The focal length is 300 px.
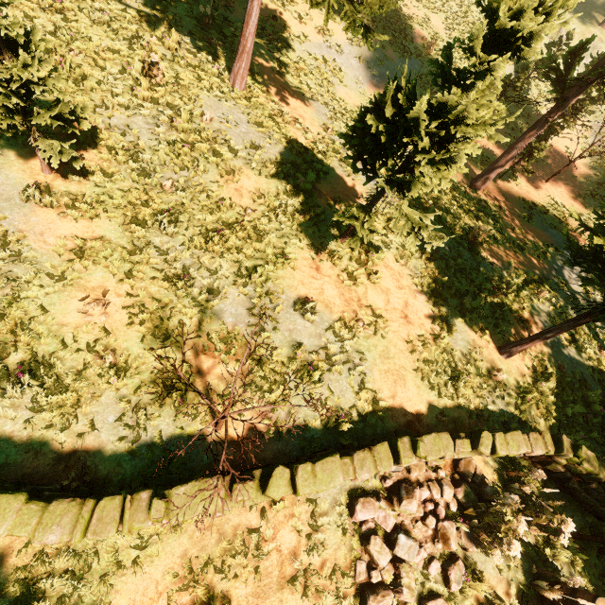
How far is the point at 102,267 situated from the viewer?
254 inches

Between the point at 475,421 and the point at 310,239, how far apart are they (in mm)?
6612

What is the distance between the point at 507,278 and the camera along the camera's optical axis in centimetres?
1183

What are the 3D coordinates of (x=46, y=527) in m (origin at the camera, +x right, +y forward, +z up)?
(-3.16, 3.74, -2.79)

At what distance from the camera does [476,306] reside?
1019 cm

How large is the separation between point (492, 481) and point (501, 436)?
1.60 m

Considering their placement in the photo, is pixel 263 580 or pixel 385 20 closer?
pixel 263 580

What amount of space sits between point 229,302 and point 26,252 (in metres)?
4.03

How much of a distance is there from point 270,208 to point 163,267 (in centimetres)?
352

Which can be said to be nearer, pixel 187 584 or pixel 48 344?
pixel 187 584

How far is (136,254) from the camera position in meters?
6.86

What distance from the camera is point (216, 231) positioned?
312 inches

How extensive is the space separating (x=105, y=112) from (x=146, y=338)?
6873 millimetres

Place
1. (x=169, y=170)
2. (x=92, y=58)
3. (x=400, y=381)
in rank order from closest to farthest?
(x=400, y=381), (x=169, y=170), (x=92, y=58)

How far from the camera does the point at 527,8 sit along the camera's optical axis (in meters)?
4.22

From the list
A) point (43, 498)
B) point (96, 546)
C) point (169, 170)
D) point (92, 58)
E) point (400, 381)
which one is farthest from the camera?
point (92, 58)

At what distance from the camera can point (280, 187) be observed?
9.25m

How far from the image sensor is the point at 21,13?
855cm

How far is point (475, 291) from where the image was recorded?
421 inches

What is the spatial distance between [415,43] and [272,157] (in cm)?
1984

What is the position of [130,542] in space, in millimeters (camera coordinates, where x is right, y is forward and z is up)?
(-2683, 4730, -3747)

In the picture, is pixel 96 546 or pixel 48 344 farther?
pixel 48 344

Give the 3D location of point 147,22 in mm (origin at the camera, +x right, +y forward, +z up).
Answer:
(-5341, 10453, 9685)
